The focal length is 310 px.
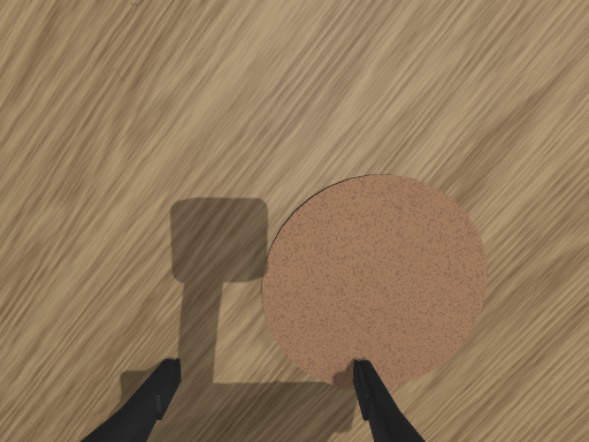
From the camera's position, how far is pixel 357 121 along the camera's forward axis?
0.384 feet

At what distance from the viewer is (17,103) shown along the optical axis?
10.9 centimetres

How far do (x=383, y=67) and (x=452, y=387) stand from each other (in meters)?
0.14

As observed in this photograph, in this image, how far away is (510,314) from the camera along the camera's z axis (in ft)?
0.45

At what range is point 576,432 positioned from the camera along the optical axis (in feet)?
0.50

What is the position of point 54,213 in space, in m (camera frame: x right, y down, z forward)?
(-0.092, -0.003, 0.117)

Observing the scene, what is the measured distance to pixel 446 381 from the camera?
14.2cm

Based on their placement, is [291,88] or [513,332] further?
[513,332]

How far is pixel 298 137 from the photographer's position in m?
0.12

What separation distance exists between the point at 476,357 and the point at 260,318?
10.1 cm

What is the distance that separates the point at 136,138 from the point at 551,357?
0.20m

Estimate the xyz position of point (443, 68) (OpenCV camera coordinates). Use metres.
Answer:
(0.056, -0.057, 0.115)

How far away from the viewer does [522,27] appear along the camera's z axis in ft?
0.37

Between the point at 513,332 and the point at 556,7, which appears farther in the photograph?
the point at 513,332

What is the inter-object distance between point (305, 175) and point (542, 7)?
107mm

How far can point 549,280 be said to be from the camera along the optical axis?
5.32 inches
